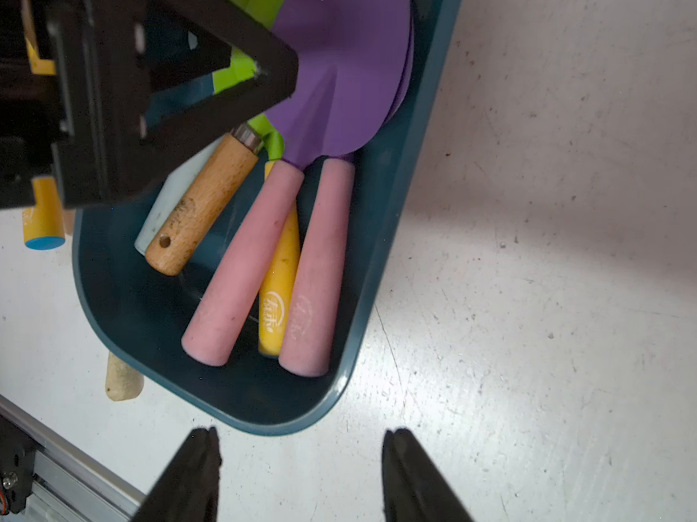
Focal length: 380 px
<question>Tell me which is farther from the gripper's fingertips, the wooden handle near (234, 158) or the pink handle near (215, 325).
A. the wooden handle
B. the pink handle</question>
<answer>A</answer>
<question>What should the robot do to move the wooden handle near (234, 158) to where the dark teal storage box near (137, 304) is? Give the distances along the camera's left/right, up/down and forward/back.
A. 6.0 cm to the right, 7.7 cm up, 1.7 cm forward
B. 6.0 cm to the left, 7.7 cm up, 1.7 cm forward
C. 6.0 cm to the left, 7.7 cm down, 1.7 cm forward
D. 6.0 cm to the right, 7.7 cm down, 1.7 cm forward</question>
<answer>C</answer>
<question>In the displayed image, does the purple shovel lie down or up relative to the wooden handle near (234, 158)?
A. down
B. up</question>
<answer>B</answer>
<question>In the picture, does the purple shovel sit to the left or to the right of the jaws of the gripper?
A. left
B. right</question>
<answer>B</answer>
